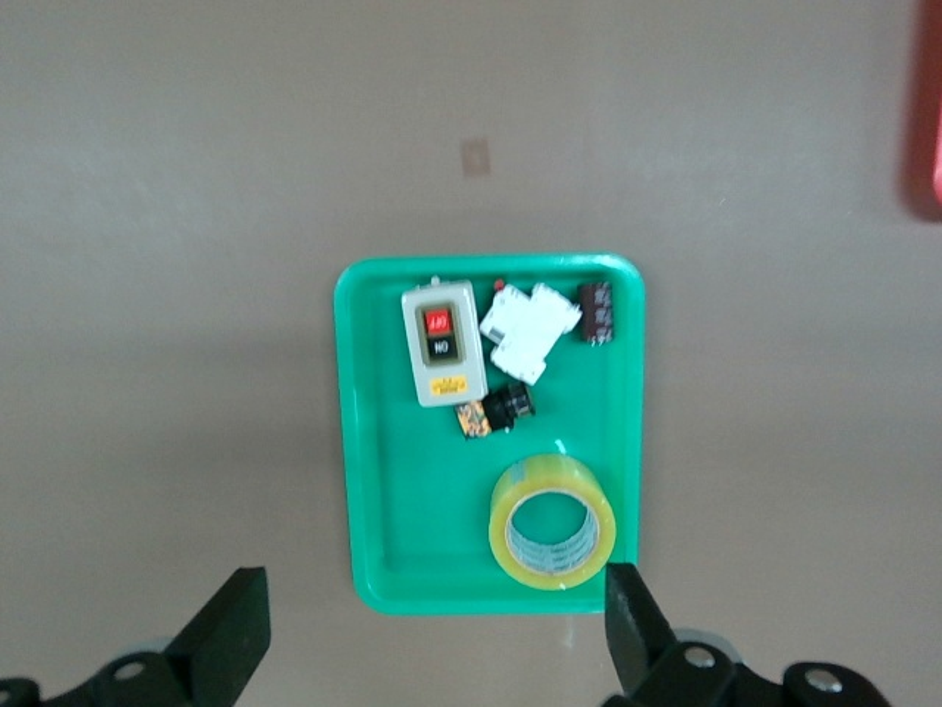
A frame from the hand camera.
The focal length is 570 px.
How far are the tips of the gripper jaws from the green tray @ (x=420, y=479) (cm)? 38.3 cm.
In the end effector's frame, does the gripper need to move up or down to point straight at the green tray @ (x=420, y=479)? Down.
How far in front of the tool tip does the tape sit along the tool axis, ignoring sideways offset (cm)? Roughly 33.9 cm.
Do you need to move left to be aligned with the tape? no
